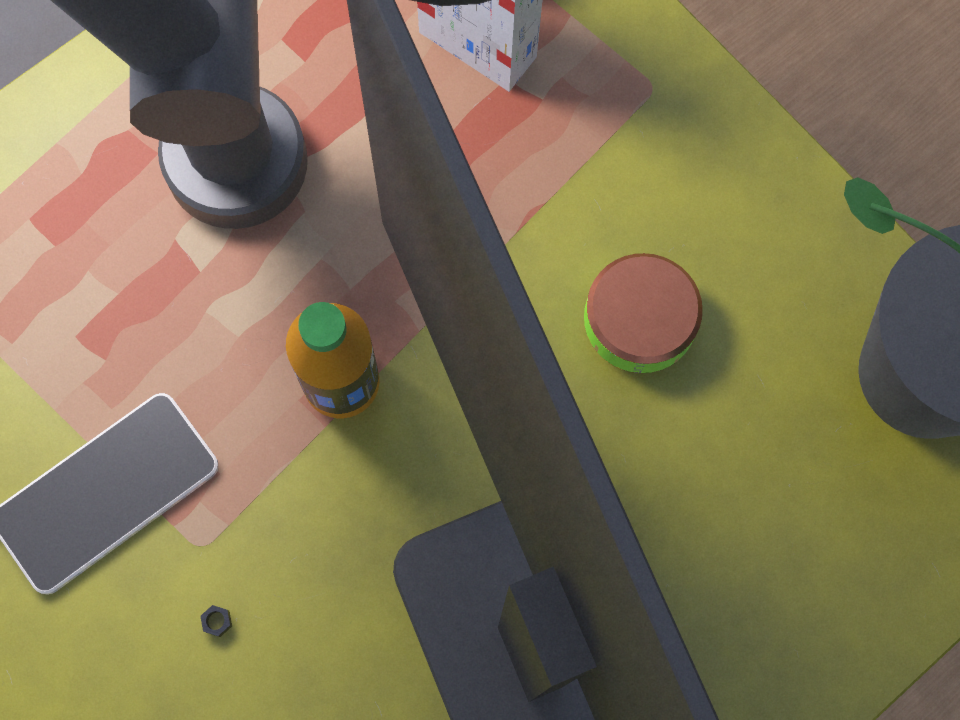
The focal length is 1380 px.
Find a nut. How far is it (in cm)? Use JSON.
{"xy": [206, 620], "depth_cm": 97.4}
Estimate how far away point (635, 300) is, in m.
1.013
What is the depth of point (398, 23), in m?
0.558
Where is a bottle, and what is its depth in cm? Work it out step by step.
Pixel: (333, 359)
Edges: (294, 372), (372, 346)
Apparent size = √((372 − 294)² + (372 − 346)²) = 82 px
Real size ≈ 5.5 cm
Depth = focal length × real size ÷ apparent size = 1380 × 5.5 ÷ 82 = 92.6 cm
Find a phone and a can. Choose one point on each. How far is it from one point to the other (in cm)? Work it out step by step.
Phone: at (104, 493), depth ≈ 99.7 cm
Can: at (642, 313), depth ≈ 101.0 cm
Difference across the image ≈ 41.0 cm
Depth difference = 101.0 − 99.7 = 1.3 cm
Straight-line distance = √(difference across the image² + depth difference²) = √(41.0² + 1.3²) = 41.0 cm
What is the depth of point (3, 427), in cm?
101.9
